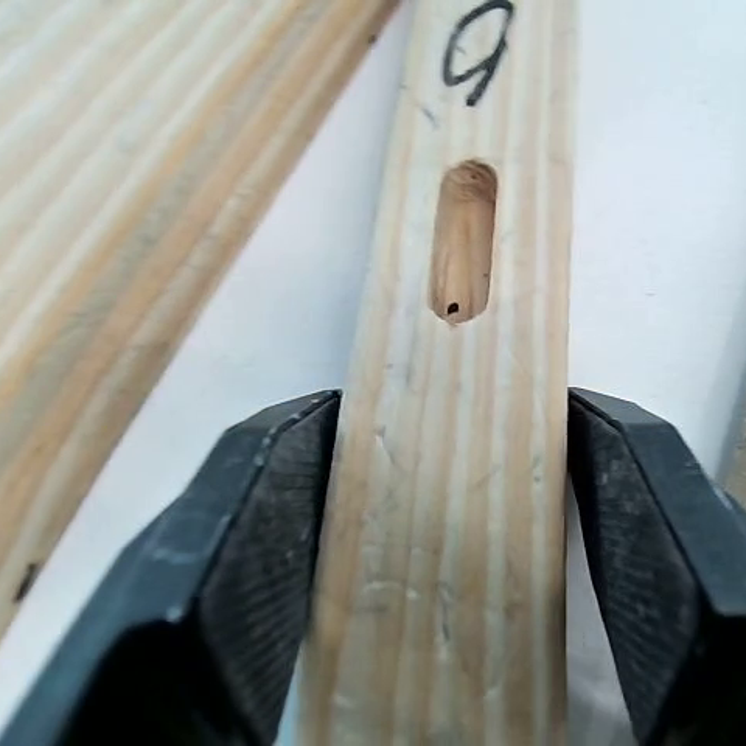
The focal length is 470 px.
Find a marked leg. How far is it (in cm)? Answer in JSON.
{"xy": [467, 373], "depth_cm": 8.6}
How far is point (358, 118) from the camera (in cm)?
12.9
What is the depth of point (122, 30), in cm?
11.6
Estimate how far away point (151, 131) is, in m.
0.11
